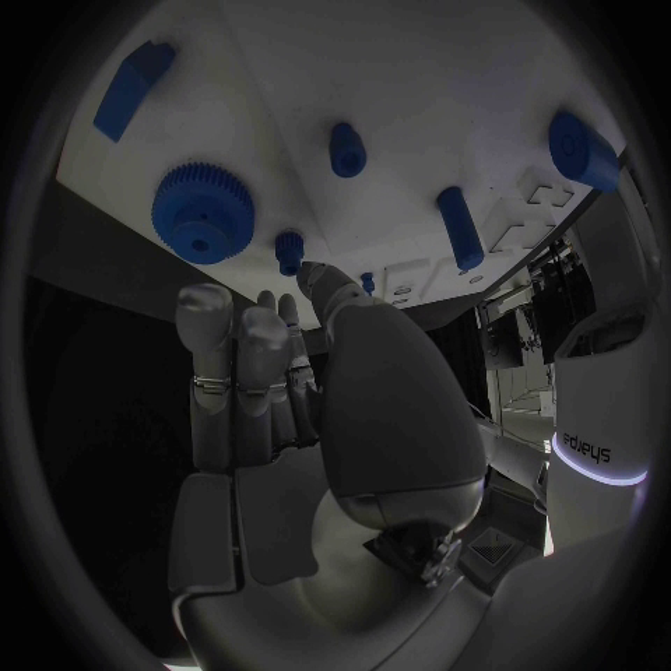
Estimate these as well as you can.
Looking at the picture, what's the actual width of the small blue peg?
0.020 m.
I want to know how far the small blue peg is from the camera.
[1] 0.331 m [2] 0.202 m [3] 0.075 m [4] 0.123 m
[4] 0.123 m
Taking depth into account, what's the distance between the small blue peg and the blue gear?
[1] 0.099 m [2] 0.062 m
[2] 0.062 m
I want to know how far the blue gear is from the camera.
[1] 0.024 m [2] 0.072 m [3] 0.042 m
[2] 0.072 m
